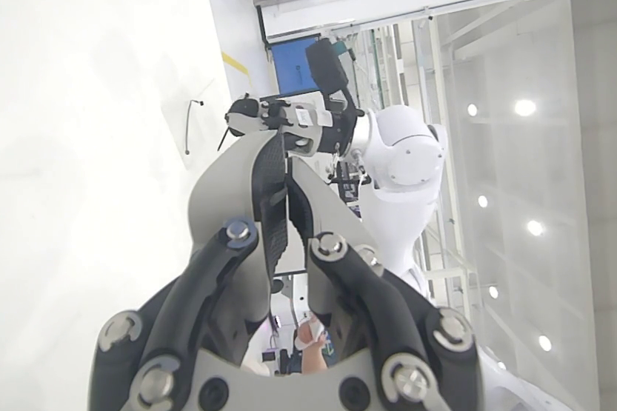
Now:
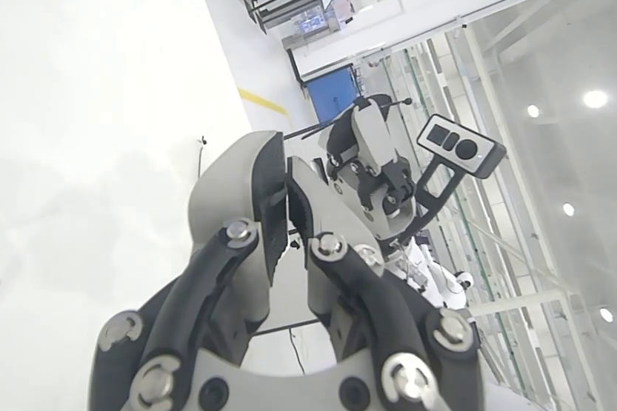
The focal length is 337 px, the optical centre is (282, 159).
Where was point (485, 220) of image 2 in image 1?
hidden
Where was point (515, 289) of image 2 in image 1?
[426, 265]
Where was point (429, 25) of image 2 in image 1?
[399, 10]
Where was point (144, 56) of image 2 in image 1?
[138, 1]
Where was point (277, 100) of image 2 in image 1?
[240, 58]
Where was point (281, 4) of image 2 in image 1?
out of view
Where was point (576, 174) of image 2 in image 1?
[494, 170]
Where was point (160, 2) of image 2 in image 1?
out of view
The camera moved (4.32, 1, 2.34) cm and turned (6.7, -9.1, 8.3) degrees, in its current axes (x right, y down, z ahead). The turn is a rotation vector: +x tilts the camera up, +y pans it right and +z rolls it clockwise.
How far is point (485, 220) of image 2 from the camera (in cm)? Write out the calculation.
In image 1: hidden, so can't triangulate
Depth by eye: about 475.7 cm
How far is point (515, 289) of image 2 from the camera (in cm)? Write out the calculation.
In image 1: (426, 265)
Lens distortion: small
Corrected for the turn = (426, 265) rotated by (-6.7, 9.1, -8.3) degrees = (522, 293)
Shift in x = 522 - 515 = 7 px, too small to triangulate
Depth by eye: about 455.4 cm
